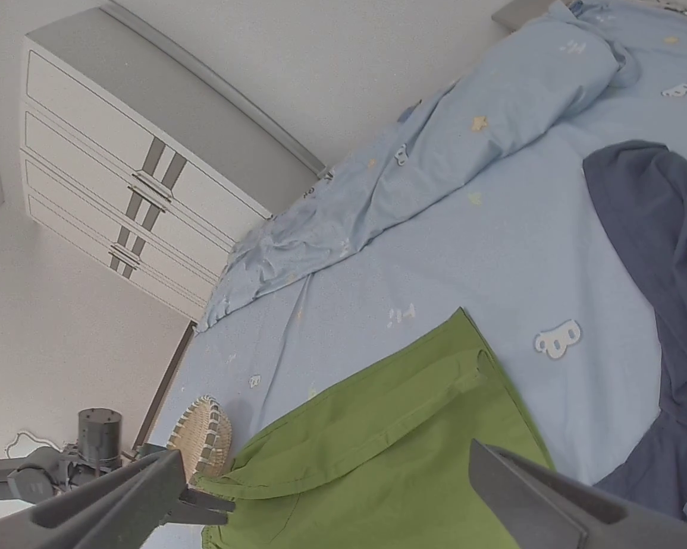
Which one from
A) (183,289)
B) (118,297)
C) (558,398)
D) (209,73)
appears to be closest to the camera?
(558,398)

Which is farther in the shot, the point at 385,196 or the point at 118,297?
the point at 118,297

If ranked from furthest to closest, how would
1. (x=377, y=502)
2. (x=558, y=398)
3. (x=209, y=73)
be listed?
(x=209, y=73) > (x=377, y=502) > (x=558, y=398)

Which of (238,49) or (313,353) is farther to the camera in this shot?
(238,49)

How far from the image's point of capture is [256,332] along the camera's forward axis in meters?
0.829

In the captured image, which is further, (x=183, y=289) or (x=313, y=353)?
(x=183, y=289)

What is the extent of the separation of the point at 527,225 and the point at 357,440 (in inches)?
13.83

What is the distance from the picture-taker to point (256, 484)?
0.387 metres

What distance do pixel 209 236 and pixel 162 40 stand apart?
1.111 metres

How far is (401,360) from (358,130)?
4.760 ft

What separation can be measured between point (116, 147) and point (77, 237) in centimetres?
116.7

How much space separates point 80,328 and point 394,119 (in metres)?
3.476

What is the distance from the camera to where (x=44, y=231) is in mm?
2544

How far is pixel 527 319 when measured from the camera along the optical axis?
30.7cm

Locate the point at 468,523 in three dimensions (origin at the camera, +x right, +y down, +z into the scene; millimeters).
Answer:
(111, 206, 204)

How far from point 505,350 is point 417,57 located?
1.401 metres

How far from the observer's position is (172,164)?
1278 millimetres

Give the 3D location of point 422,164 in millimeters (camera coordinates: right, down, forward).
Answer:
(154, -214, 581)

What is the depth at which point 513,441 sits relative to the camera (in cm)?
23.3

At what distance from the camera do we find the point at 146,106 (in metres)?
1.118

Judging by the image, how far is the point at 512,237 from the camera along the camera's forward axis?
0.388 m

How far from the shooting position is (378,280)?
55.6 cm

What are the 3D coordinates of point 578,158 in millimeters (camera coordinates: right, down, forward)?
(330, -167, 366)
